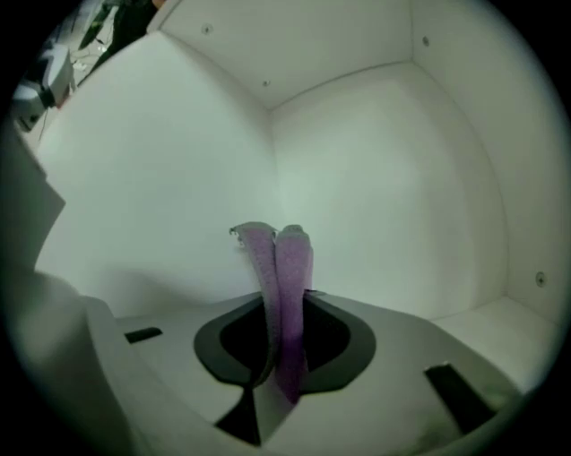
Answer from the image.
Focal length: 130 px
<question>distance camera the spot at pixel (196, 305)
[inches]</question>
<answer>3.6 inches.</answer>
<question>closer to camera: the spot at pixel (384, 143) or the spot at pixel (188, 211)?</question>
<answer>The spot at pixel (188, 211).</answer>
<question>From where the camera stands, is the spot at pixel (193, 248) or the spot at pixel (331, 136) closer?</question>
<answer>The spot at pixel (193, 248).</answer>
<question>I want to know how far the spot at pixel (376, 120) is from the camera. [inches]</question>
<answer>5.3 inches.</answer>
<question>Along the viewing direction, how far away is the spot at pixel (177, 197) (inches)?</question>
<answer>3.6 inches.</answer>
